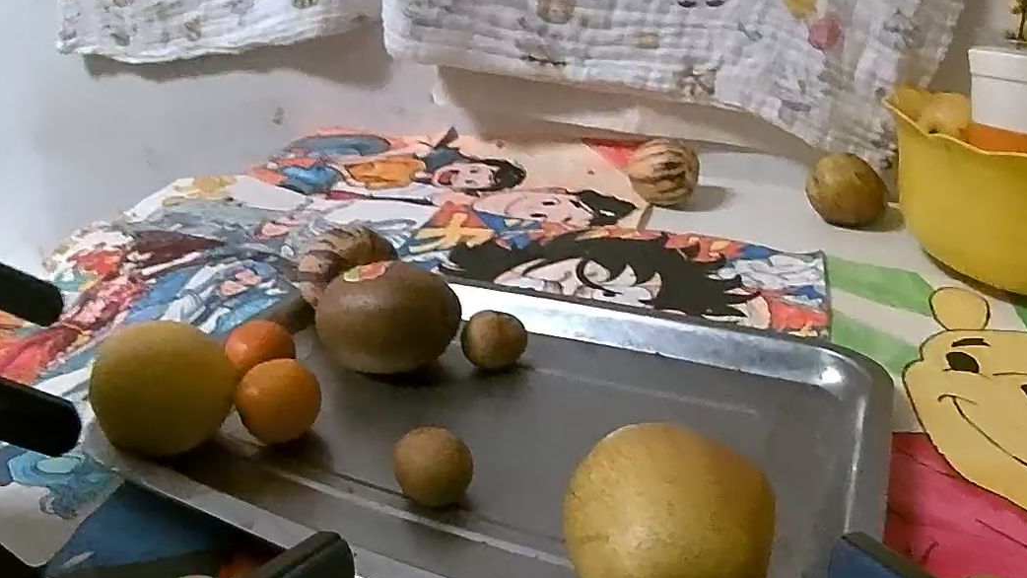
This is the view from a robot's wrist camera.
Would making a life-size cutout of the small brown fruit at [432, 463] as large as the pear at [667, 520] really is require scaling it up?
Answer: yes
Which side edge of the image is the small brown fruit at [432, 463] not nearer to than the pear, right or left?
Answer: right
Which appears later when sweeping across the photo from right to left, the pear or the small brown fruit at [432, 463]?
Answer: the small brown fruit
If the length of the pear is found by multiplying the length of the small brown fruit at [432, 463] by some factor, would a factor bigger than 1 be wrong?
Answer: no
